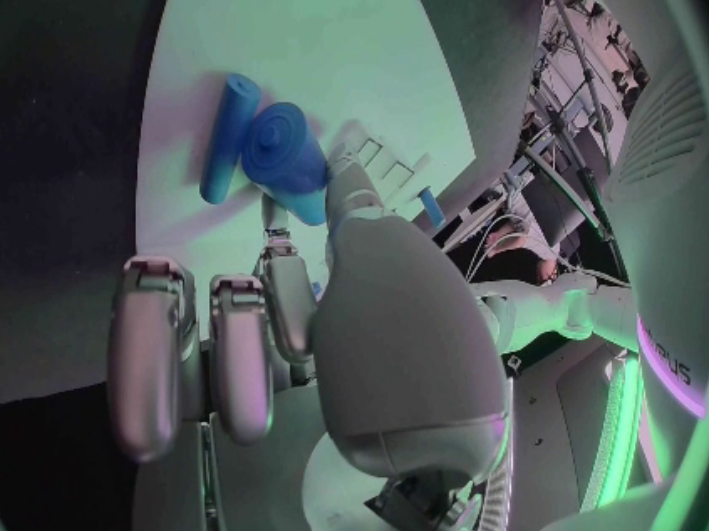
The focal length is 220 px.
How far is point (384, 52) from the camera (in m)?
0.10
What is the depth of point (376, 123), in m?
0.14
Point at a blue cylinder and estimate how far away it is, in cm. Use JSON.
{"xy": [238, 101], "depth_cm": 7.2}
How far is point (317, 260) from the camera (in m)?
0.29
